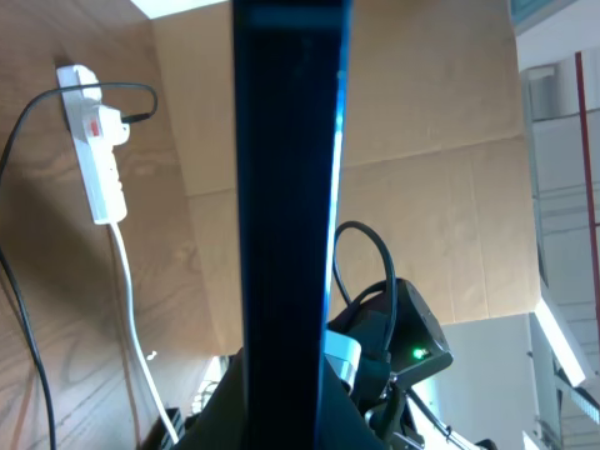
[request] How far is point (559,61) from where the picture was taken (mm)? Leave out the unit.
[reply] 3027
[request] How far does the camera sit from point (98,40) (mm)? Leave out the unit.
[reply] 643
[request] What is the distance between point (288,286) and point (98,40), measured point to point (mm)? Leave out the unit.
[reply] 741
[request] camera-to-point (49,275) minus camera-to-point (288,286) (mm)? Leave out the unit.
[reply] 375
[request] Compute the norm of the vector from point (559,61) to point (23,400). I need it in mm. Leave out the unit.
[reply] 3687
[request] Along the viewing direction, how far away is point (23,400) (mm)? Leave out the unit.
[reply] 362
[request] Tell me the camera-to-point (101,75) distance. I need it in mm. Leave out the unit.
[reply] 637
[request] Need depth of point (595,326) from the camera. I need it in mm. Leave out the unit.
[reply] 3359
